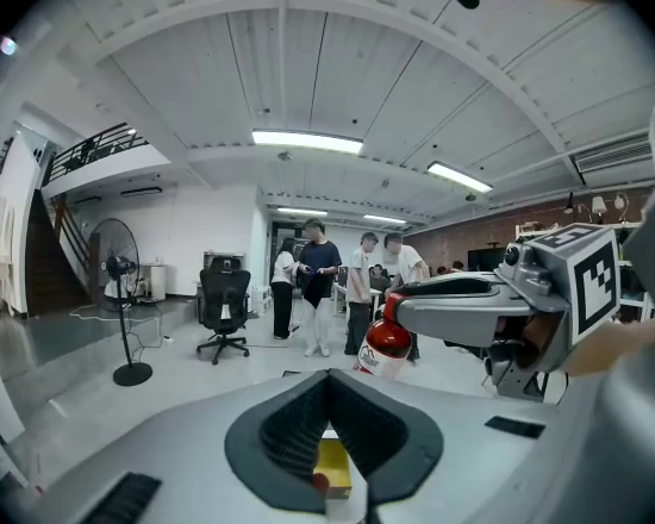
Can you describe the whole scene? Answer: The view looks past dark gripper jaws into a bright, white-walled indoor space where several people are standing. A gripper-like device with a black and white square marker is on the right, near a red container with a label. A fan, an office chair and a staircase are on the left side of the room.
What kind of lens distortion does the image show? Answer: Strong wide-angle, fisheye-like curving
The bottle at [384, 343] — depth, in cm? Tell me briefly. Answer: Roughly 15 cm from the viewpoint.
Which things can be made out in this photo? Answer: There is a standing fan, a black office chair, several people, a staircase, ceiling lights, a red container with a label, a yellow object and parts of grippers.
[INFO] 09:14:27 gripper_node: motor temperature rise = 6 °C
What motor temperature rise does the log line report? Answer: The log line reports a motor temperature rise of 6 °C.
